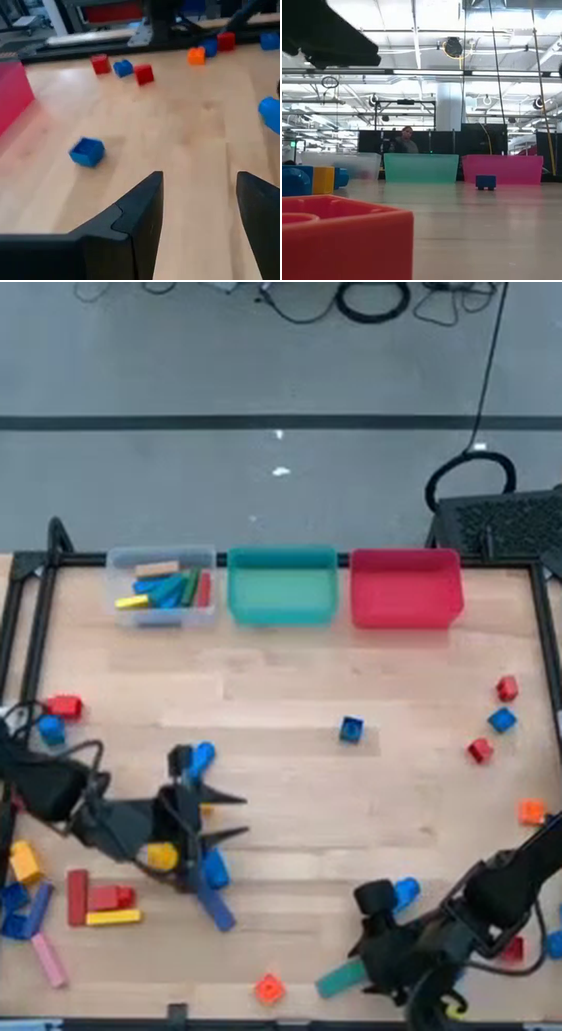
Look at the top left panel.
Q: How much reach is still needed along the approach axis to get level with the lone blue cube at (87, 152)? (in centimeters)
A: About 20.1 centimeters.
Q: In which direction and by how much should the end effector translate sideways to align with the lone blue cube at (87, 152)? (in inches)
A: Close to 4.9 inches to the left.
